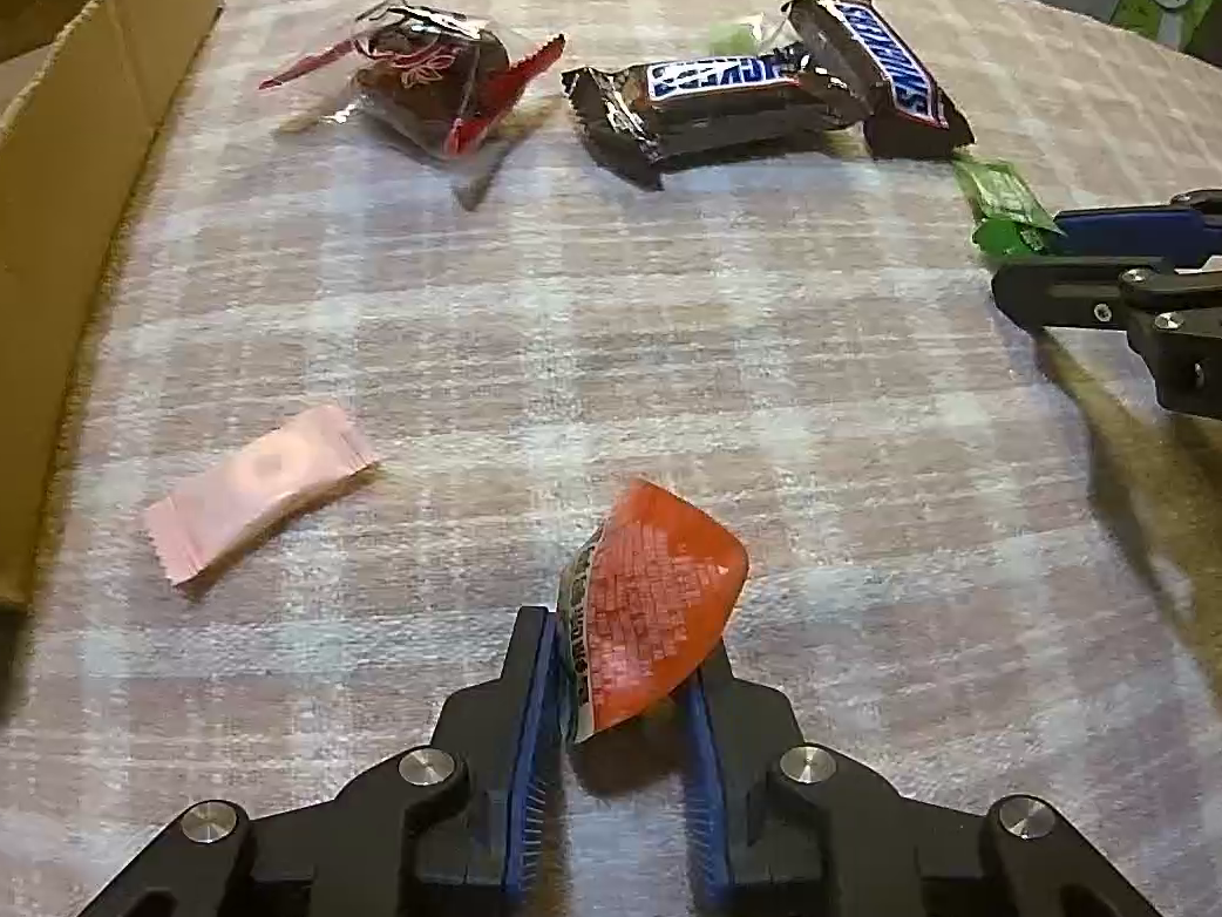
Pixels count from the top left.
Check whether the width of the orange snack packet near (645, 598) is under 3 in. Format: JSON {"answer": true}
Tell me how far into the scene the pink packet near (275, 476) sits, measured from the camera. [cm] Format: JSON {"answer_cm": 13.1}
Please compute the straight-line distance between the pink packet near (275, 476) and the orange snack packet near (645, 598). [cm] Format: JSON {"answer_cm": 7.9}
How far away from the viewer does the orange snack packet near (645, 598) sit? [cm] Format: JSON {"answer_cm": 10.0}
